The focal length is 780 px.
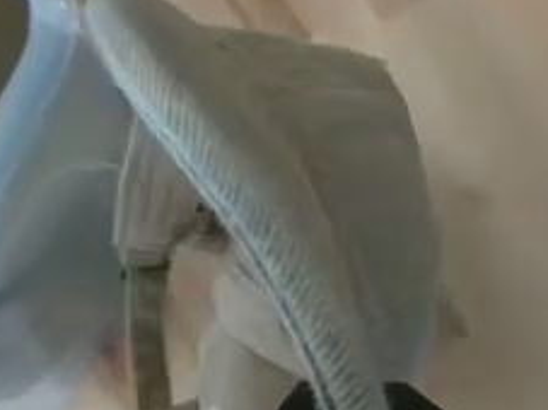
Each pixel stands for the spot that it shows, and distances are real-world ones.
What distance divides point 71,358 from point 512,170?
0.242 meters

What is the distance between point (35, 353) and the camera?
0.386m

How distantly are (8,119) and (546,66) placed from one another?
0.719 feet

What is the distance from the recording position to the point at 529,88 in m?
0.339

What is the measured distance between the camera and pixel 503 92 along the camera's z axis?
0.344 metres

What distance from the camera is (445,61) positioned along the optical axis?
358mm

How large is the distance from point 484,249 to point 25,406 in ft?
0.819

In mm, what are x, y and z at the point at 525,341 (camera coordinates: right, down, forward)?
(107, 58, 325)

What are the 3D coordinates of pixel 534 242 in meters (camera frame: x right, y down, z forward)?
(0.111, 0.016, 0.329)

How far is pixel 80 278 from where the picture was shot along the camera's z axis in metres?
0.380

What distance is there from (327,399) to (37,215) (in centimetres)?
26.9

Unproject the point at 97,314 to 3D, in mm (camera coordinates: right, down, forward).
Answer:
(-91, 57, 404)

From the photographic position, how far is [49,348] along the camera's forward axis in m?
0.394

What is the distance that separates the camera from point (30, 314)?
1.207ft

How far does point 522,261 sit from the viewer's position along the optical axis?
13.00 inches

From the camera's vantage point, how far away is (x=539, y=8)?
34.1cm
